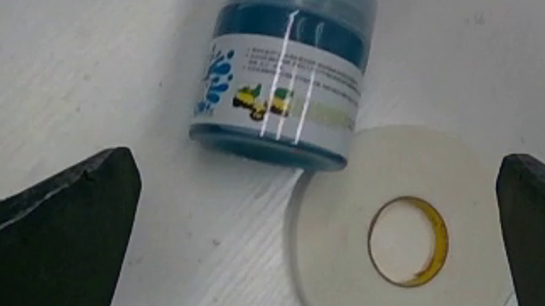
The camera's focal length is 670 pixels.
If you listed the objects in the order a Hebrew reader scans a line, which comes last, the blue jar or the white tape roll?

The blue jar.

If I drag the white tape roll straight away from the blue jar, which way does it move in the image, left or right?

Right.

